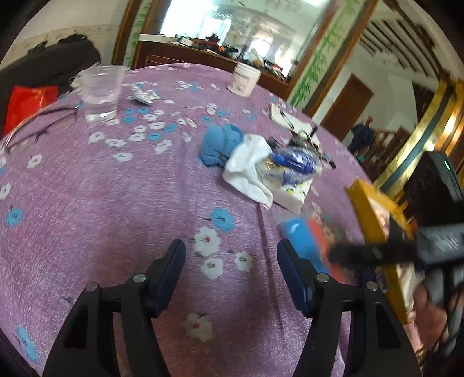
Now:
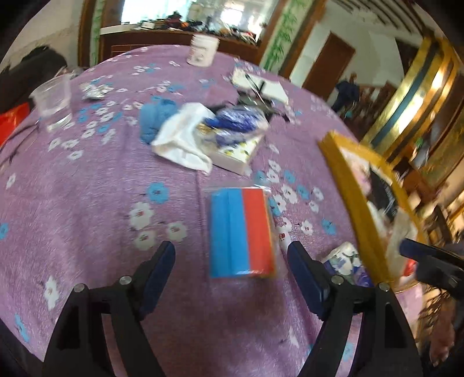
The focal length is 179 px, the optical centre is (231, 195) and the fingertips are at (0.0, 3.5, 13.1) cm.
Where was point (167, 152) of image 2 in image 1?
[234, 179]
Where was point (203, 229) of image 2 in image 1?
[269, 261]
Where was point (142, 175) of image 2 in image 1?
[204, 197]
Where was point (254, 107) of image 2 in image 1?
[307, 150]
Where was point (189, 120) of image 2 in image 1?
[253, 152]
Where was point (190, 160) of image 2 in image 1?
[253, 191]
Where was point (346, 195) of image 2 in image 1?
[370, 240]
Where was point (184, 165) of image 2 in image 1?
[248, 195]
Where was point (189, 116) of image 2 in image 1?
[253, 148]
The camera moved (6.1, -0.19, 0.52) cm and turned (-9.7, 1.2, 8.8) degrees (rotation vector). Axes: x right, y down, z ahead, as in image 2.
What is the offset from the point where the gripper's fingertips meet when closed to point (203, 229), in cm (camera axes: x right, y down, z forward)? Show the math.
Match in image 1: (269, 261)
Lens distortion: small
With the camera's turn undone = (269, 261) rotated by (9.7, -1.2, -8.8) degrees = (270, 222)
Parallax in x = 270 - 203 = 67 px
Pixels from centre = 270 - 231 = 39 px
Depth = (focal length · move right - pixels from centre · move ahead) / parallax = (179 · 6.1 - 39 · 0.52) / 67 = (1091.9 - 20.28) / 67 = 1071.62 / 67 = 16.0 cm
Right of the camera = (x - centre x) · depth / focal length = (203 - 231) · 16.0 / 179 = -2.5 cm
Down from the camera = (y - centre y) · depth / focal length = (229 - 195) · 16.0 / 179 = 3.0 cm
From the fingertips = (right, down, depth) - fingertips = (-2.5, 3.0, 16.0) - (0.0, 3.5, 13.1) = (-2.5, -0.5, 2.9) cm
Between the fingers? no
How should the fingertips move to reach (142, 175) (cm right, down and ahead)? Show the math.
Match in image 1: (204, 197)
Lens distortion: too large to triangulate
Depth by eye ≈ 16.9 cm
Right of the camera ≈ -9.3 cm
Down from the camera ≈ -2.1 cm
From the fingertips = (right, down, depth) - fingertips = (-9.3, -2.1, 16.9) - (0.0, 3.5, 13.1) = (-9.3, -5.6, 3.8) cm
Between the fingers? no
